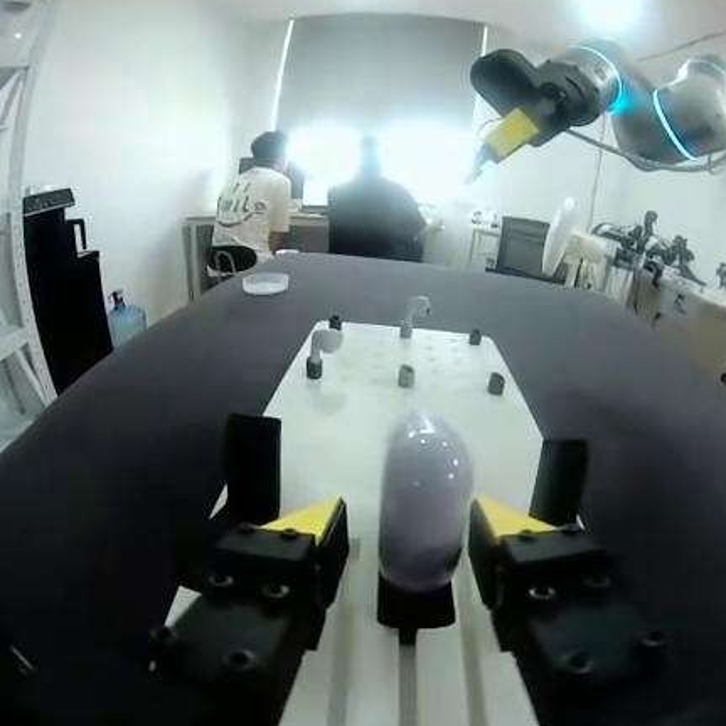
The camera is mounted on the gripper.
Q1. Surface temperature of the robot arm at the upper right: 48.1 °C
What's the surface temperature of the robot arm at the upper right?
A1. 48.1 °C

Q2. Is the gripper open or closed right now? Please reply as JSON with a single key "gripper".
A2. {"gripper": "open"}

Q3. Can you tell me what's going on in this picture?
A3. A gripper's two black and yellow fingers are on either side of a shiny pale purple object above a white board on a dark table, with two people sitting at a desk and a robot arm in the background.

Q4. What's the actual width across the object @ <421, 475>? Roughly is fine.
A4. around 23 mm

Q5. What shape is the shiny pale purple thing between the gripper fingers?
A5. A rounded, elongated capsule shape

